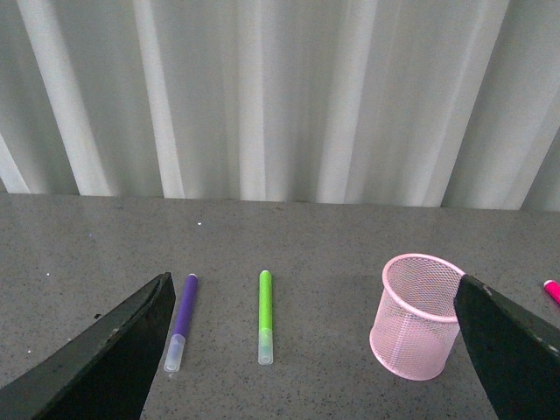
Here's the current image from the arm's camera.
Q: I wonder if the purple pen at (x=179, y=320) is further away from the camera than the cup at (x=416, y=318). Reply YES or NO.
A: YES.
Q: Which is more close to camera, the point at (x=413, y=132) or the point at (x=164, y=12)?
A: point at (x=164, y=12)
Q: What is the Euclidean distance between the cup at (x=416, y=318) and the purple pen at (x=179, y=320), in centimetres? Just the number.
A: 25.6
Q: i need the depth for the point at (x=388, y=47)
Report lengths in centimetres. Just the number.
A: 53.7
